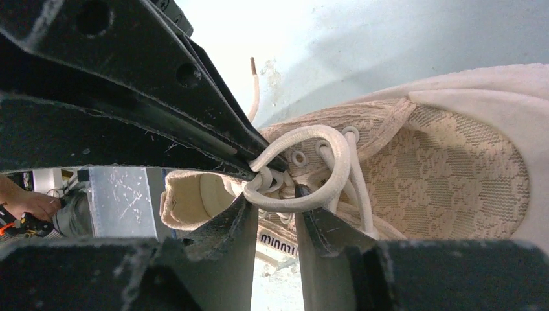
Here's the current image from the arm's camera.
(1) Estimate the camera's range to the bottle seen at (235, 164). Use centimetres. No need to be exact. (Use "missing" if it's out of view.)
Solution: missing
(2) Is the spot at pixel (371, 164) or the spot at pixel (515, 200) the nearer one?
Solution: The spot at pixel (515, 200).
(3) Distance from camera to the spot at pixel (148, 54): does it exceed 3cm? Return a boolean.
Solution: True
